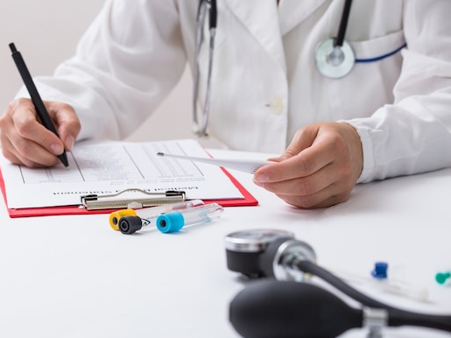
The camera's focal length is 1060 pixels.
**What's the depth of the surface at (383, 128) in this frame?**
approximately 1037 millimeters

**The clipboard clip is how far from the camera?**
approximately 946 millimeters

**the black pen at (35, 97) further than 2600 millimeters from cam
Reply YES or NO.**
NO

**what depth is the blood collection tube at (144, 215) at**
approximately 905 millimeters

**depth of the red clipboard**
approximately 941 millimeters

**Need the farther of the prescription form at (116, 174) and the surface at (348, 58) from the camera.**
the surface at (348, 58)

**distance camera the surface at (96, 98)**
approximately 1327 millimeters

**I want to know how far the red clipboard at (77, 209) is from the blood collection tube at (144, 215).**
approximately 71 millimeters

